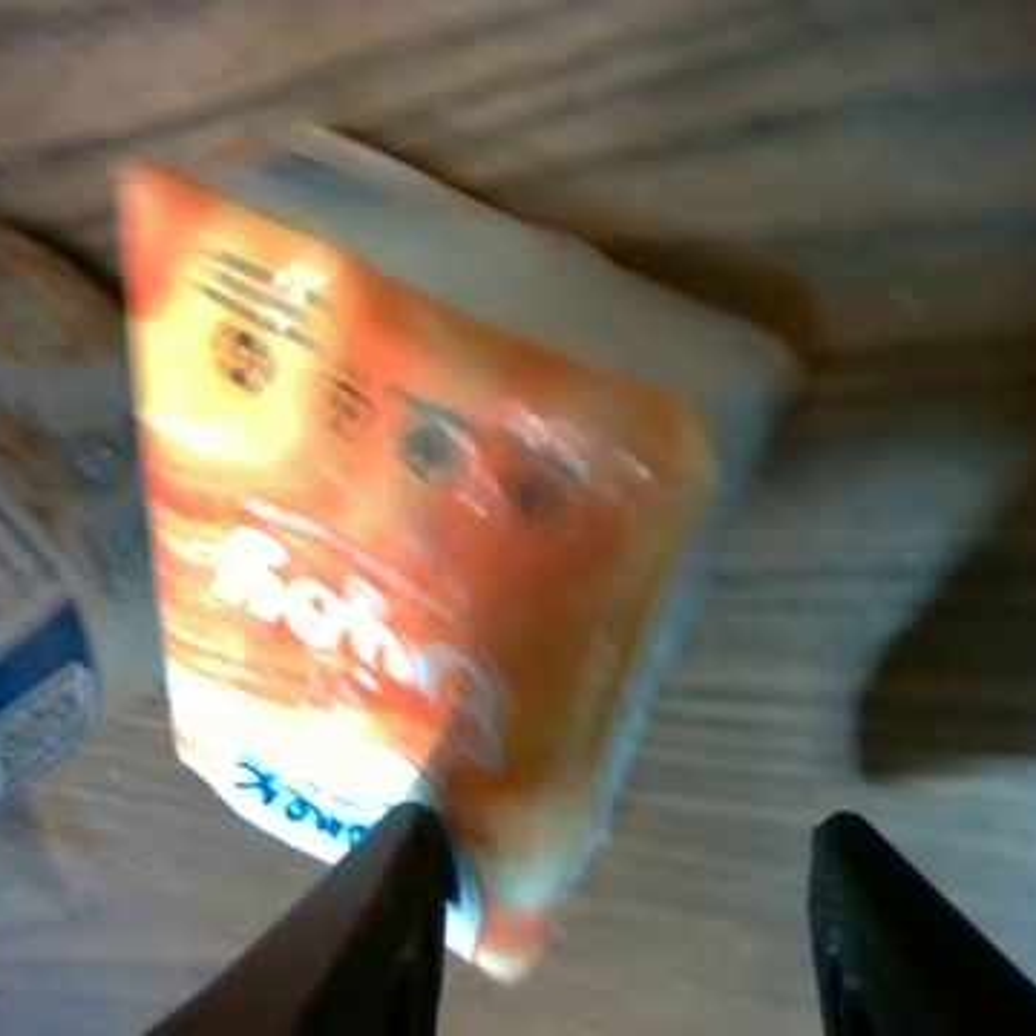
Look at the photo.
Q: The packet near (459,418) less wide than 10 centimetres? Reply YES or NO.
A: YES
